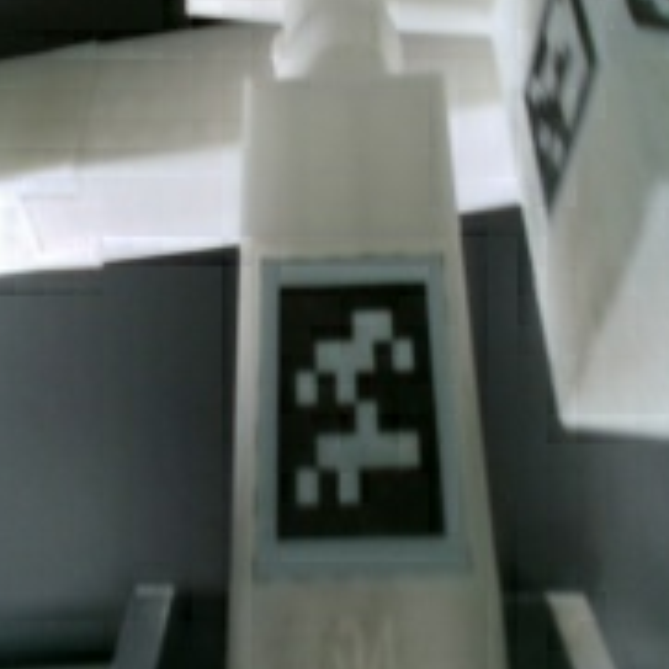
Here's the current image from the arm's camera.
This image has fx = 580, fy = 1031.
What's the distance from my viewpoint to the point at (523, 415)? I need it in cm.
26
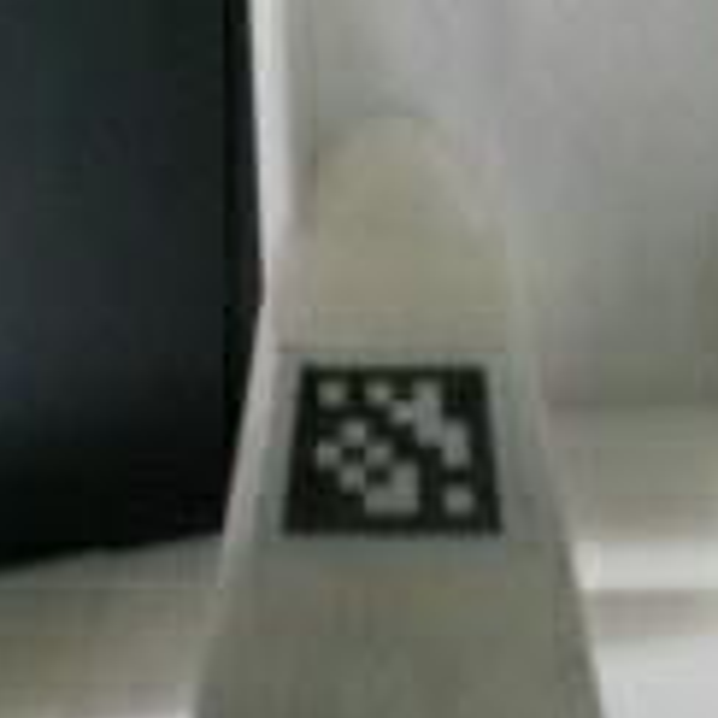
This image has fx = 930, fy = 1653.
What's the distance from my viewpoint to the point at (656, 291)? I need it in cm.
14
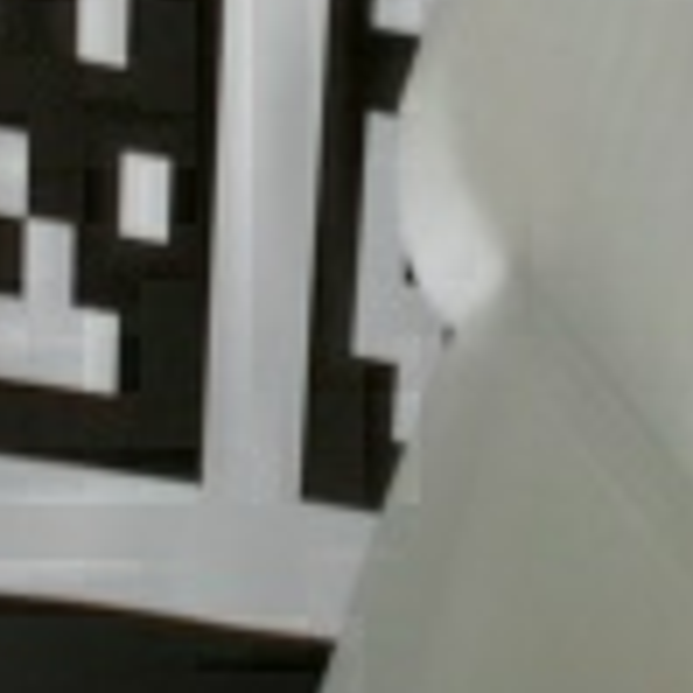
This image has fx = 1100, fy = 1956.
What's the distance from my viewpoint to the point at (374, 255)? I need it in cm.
14
